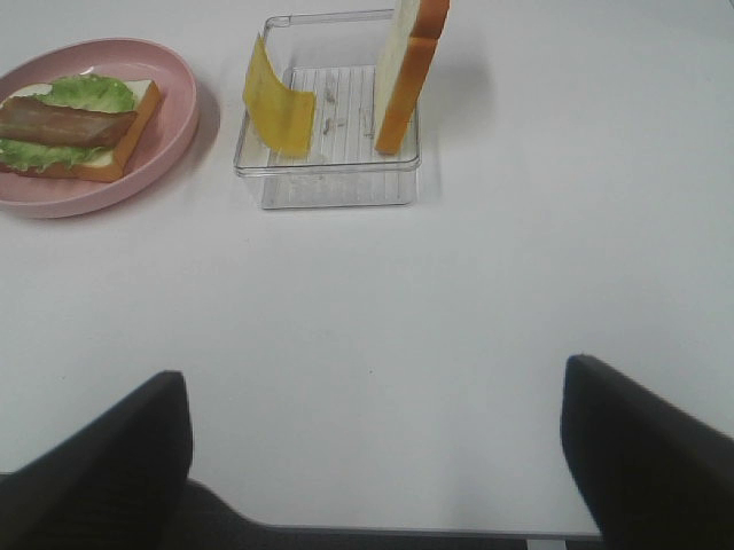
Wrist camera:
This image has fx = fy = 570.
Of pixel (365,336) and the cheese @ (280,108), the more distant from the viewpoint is the cheese @ (280,108).
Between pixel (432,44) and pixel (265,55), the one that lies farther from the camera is pixel (265,55).
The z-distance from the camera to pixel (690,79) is 49.0 cm.
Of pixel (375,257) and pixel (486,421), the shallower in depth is pixel (486,421).
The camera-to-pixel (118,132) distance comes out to 46.2 cm.
